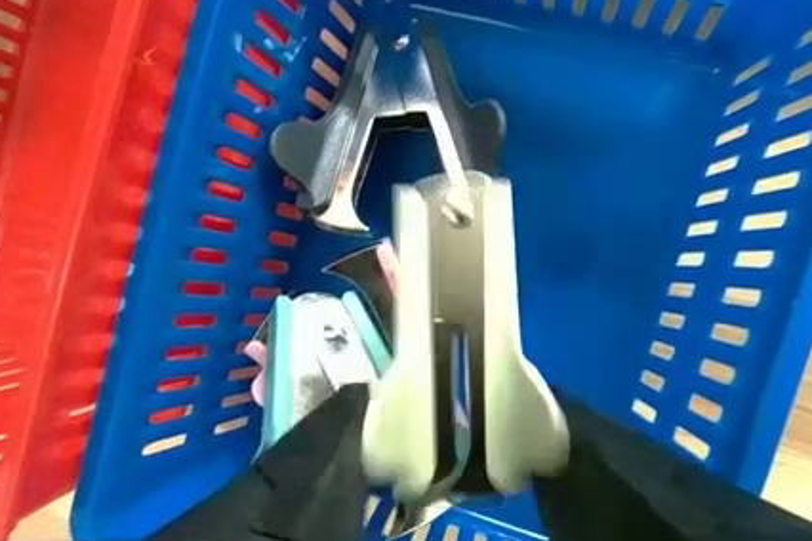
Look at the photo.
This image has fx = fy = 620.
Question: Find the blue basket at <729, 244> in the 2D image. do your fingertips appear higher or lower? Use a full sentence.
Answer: The fingertips are lower in the 2D image.

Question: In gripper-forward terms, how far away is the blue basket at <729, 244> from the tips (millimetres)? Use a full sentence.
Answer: The approach-axis offset between the TCP and the blue basket at <729, 244> is 21 millimetres.

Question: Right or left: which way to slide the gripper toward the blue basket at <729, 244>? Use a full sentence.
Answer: Relative to my fingers, the blue basket at <729, 244> is on my right.

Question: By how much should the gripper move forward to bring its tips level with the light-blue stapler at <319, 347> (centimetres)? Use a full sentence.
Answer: Ignoring sideways offset, the light-blue stapler at <319, 347> is ahead of the fingertips along the gripper's pointing direction by 2.6 centimetres.

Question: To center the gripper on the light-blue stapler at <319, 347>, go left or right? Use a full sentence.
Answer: In the photo, the light-blue stapler at <319, 347> is found to the left of the gripper.

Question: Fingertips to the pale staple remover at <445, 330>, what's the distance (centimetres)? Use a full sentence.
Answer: The pale staple remover at <445, 330> lies roughly 1.6 centimetres from the fingertips.

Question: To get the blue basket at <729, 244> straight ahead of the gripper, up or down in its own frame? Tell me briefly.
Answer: It's up in the gripper's frame.

